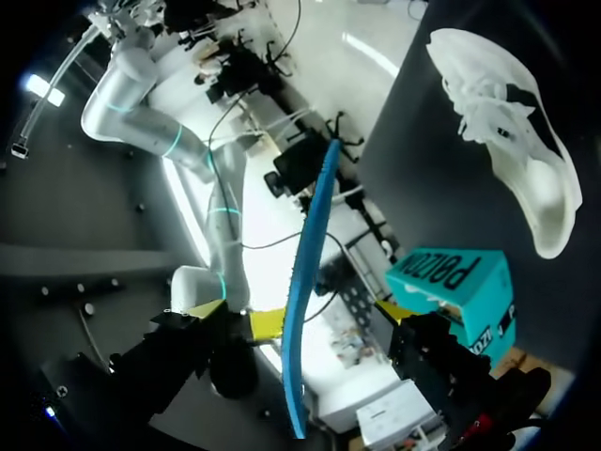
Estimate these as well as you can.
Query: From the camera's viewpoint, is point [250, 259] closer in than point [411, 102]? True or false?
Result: false
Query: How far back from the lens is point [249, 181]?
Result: approximately 3.17 m
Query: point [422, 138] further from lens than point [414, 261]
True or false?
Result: false
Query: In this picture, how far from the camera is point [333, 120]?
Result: approximately 2.15 m
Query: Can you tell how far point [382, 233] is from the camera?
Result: approximately 2.92 m
